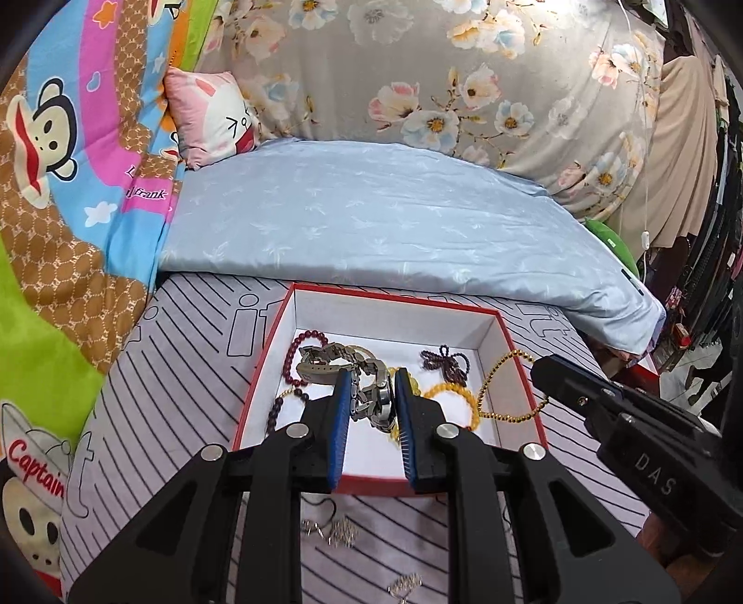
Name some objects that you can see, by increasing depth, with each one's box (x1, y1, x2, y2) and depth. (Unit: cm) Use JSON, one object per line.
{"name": "silver earring", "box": [300, 519, 325, 540], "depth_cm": 16.4}
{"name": "silver earring", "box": [327, 517, 358, 548], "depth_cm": 16.5}
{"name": "black bead bracelet", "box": [266, 387, 310, 436], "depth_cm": 23.1}
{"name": "dark brown bead bracelet", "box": [421, 344, 470, 387], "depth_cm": 29.5}
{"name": "white red box", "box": [233, 284, 547, 496], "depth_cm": 31.7}
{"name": "light blue blanket", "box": [160, 140, 665, 354], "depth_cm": 51.5}
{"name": "pink cat pillow", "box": [164, 67, 259, 170], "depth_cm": 62.4}

